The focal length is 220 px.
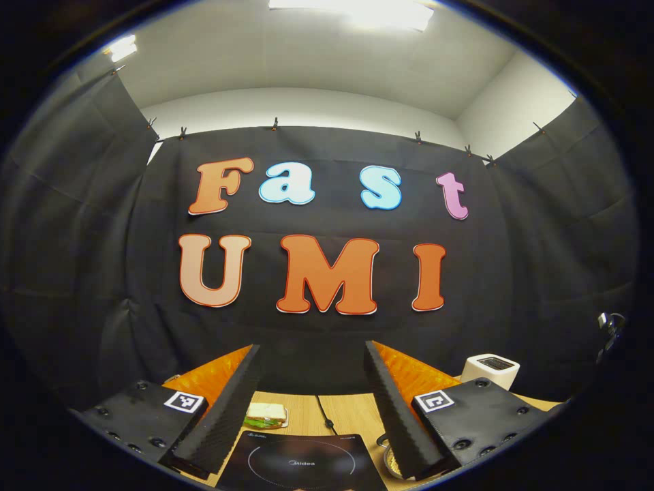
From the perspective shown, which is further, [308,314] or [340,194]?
[340,194]

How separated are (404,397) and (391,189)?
88.5 centimetres

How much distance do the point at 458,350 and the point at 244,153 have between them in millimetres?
1349

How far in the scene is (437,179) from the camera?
0.929 metres

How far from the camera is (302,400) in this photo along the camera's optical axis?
499 mm

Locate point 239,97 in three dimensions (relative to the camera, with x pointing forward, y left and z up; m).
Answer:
(1.753, 0.936, 1.910)

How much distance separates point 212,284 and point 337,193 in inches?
23.53

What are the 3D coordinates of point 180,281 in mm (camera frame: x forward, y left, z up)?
(649, 529, -147)

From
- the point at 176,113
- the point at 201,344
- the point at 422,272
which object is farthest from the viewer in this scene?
the point at 176,113

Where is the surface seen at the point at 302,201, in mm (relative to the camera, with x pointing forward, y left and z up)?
(785, 90, 185)

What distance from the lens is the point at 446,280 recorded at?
76.6 centimetres

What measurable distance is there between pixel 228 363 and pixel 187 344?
0.729 m

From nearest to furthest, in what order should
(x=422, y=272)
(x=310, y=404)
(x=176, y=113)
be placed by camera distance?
(x=310, y=404) → (x=422, y=272) → (x=176, y=113)

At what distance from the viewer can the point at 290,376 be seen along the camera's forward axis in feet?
1.946

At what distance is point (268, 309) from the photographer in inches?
25.83

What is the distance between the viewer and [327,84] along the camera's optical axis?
1.834 metres

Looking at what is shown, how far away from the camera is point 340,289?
27.55 inches

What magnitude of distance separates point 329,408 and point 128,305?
810mm

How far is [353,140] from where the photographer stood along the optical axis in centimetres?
94.5

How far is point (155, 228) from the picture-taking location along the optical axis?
2.287ft

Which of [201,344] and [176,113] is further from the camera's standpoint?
[176,113]

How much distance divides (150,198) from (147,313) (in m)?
0.567

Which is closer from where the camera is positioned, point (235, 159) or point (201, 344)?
point (201, 344)
